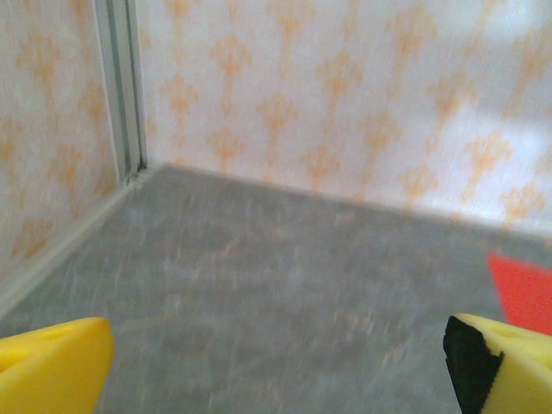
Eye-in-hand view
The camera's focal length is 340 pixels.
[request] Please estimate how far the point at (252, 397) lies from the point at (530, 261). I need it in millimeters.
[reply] Approximately 384 millimeters
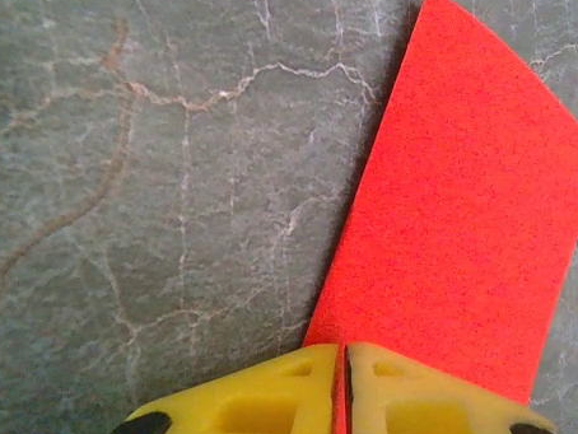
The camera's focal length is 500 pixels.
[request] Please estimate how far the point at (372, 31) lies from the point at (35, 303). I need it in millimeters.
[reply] Approximately 70 millimeters
